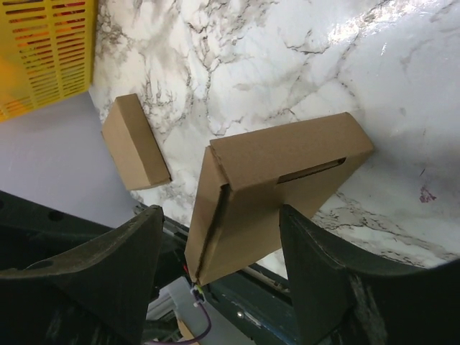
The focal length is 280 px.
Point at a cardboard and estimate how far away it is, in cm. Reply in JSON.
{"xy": [131, 144], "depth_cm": 40.4}
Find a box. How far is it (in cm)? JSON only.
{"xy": [296, 163], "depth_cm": 12.3}
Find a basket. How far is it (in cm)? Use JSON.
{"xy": [47, 42], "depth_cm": 39.8}
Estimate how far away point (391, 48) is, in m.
0.123
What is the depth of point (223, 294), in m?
0.430
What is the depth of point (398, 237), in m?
0.157
